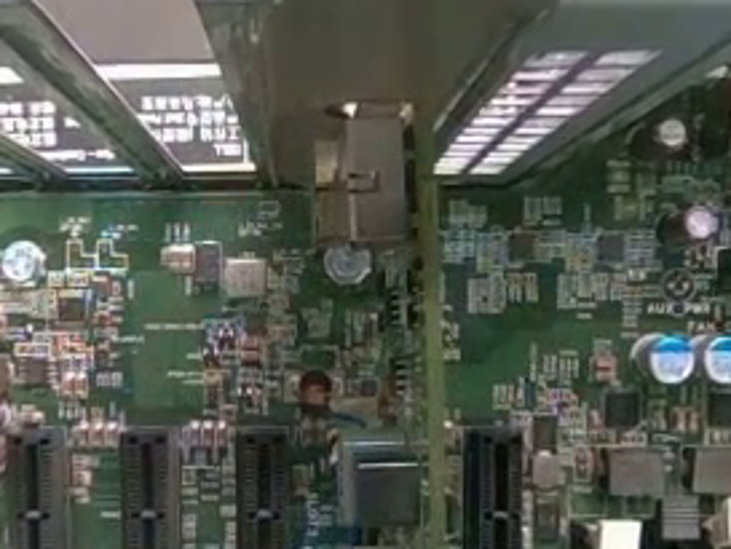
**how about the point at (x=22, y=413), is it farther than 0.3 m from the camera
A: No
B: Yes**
A: No

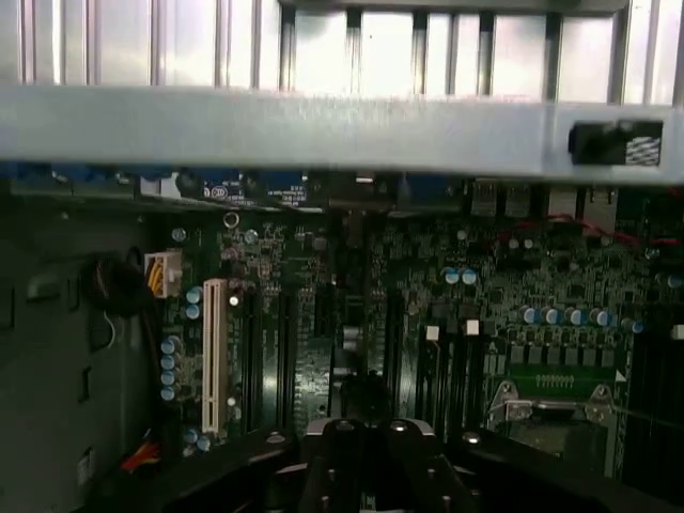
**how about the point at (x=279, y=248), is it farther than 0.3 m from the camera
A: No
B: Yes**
A: No

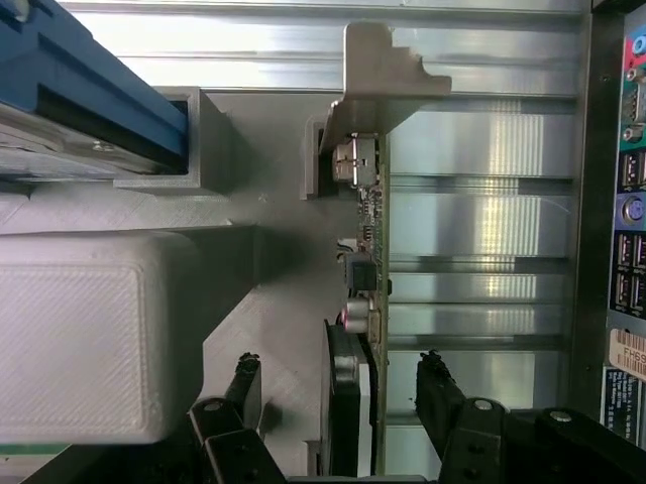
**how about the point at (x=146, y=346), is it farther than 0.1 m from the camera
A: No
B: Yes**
A: No

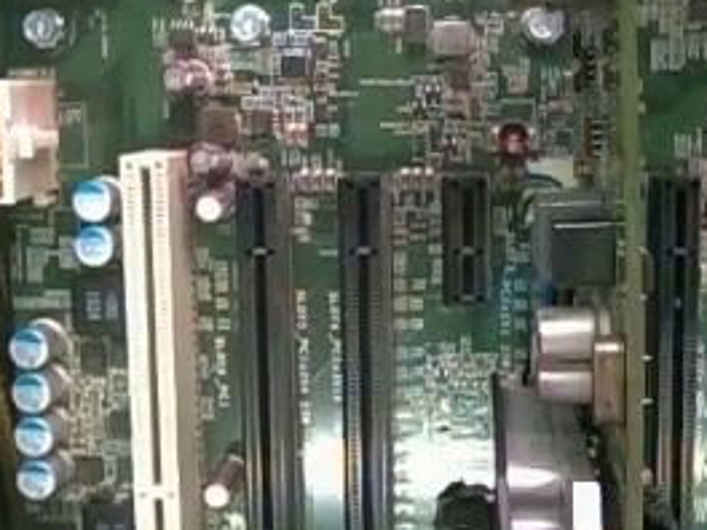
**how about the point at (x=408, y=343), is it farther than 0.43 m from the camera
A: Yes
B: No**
B: No

